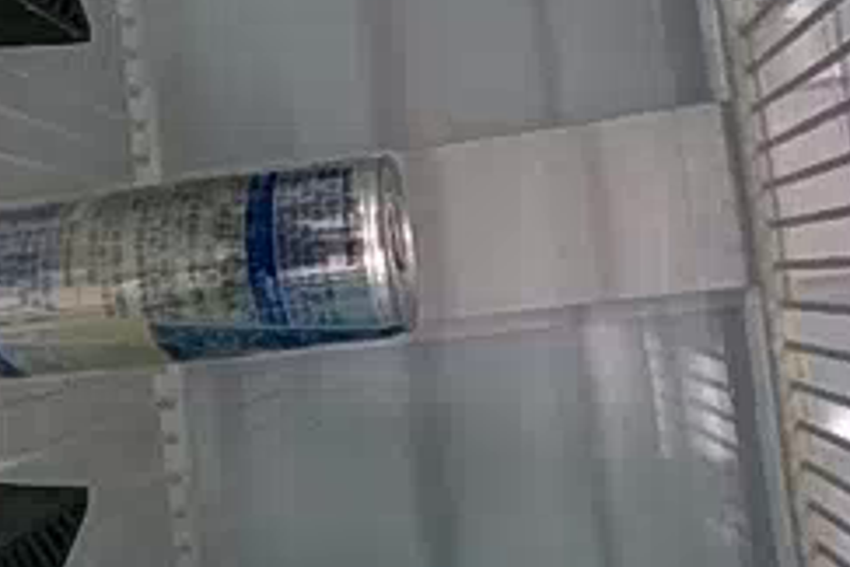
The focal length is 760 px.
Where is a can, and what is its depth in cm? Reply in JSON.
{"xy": [183, 271], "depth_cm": 20.2}
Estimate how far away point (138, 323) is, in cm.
20.7
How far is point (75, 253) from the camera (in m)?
0.21
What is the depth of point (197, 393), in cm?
38.9
